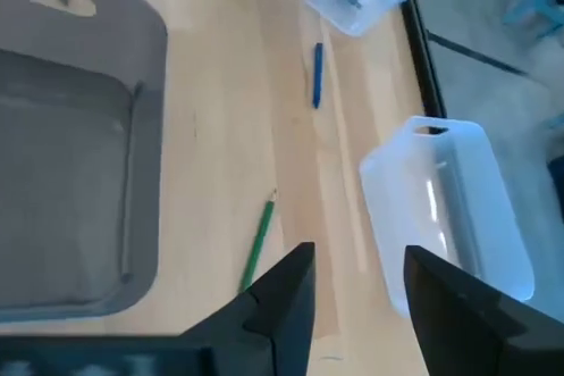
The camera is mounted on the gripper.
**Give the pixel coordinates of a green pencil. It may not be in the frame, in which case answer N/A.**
column 258, row 241

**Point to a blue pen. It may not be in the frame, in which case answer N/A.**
column 317, row 75

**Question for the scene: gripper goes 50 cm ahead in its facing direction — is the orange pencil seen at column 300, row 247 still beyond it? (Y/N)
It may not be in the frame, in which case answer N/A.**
N/A

